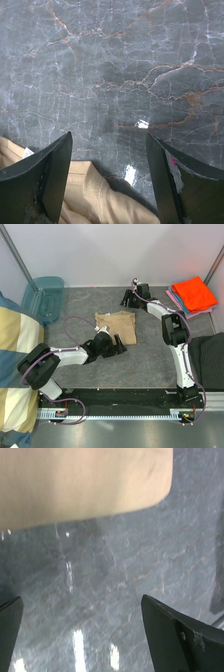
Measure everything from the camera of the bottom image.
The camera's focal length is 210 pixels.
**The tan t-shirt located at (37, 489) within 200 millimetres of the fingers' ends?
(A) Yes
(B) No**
(A)

